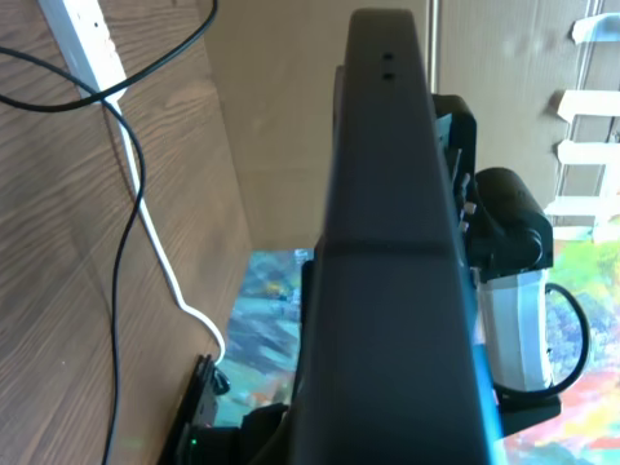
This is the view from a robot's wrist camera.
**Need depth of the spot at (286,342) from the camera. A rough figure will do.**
1250 millimeters

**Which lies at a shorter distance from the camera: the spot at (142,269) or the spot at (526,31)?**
The spot at (142,269)

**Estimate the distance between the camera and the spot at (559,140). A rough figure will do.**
865 millimeters

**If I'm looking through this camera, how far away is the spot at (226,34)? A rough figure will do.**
816 millimeters

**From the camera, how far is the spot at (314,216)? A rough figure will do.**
1009 millimeters

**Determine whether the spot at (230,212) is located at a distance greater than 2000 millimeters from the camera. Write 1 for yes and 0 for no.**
0

